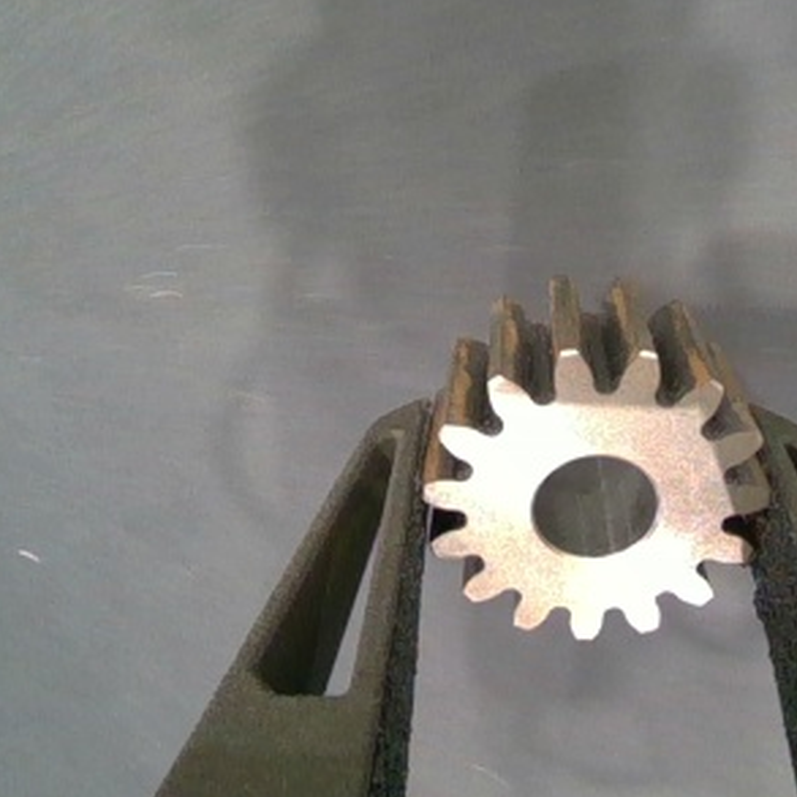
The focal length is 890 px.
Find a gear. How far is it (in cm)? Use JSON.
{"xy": [591, 466], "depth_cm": 10.9}
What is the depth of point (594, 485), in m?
0.110
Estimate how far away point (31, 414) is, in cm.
16.6
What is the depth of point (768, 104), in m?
0.145
